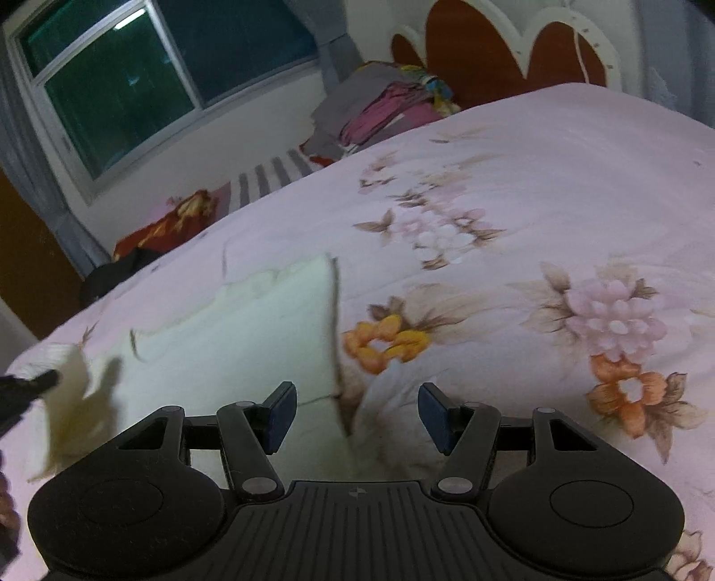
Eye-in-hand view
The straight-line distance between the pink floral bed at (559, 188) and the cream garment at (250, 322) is 36.4 cm.
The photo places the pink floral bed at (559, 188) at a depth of 30.5 cm.
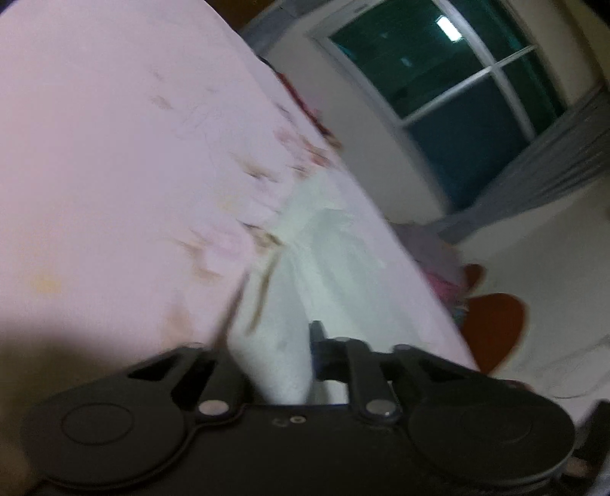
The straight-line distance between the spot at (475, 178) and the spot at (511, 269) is 72.7 cm.
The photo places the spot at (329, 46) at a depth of 151.3 cm.
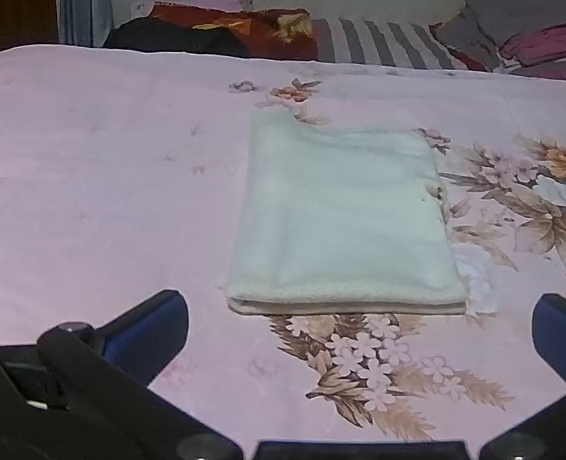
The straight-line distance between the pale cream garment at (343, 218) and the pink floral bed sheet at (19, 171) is 34.9 cm.
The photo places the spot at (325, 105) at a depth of 71.2 cm.
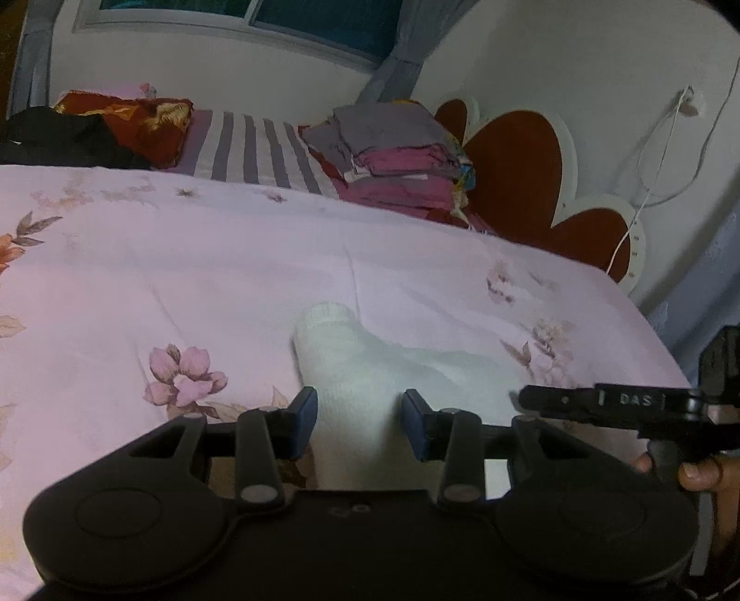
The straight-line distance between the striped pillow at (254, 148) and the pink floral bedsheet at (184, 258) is 113.3 cm.
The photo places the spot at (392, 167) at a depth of 123.0 cm.
